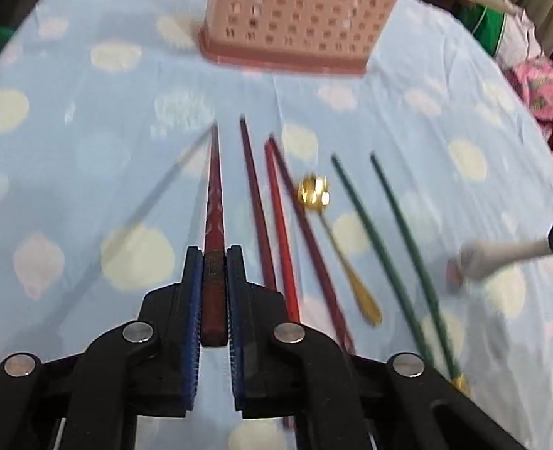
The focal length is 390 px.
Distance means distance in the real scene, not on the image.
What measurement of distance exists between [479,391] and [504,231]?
0.162 m

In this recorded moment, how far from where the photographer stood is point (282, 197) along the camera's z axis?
28.7 centimetres

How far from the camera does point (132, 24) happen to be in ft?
1.122

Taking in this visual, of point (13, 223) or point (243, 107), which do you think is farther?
point (243, 107)

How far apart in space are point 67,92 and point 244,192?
174 millimetres

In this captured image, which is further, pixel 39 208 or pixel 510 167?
pixel 510 167

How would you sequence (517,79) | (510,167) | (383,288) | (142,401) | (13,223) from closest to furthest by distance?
(142,401), (13,223), (383,288), (510,167), (517,79)

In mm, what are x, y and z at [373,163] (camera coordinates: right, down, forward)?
(86, -51, 330)

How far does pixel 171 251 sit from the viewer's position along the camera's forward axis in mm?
242

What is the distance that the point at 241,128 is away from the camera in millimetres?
310

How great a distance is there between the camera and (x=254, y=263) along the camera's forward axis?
0.254 metres

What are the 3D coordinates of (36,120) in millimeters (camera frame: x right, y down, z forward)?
(-190, -78, 256)

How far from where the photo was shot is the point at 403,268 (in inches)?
11.20

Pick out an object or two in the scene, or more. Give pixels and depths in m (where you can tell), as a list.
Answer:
- dark red chopstick (213, 202)
- pink perforated utensil basket (295, 13): 0.315 m
- gold spoon (339, 246): 0.280 m

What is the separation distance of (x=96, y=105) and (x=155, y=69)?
0.230 feet

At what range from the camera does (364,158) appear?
13.00 inches

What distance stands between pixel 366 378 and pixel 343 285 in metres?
0.193

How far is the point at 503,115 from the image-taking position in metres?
0.454
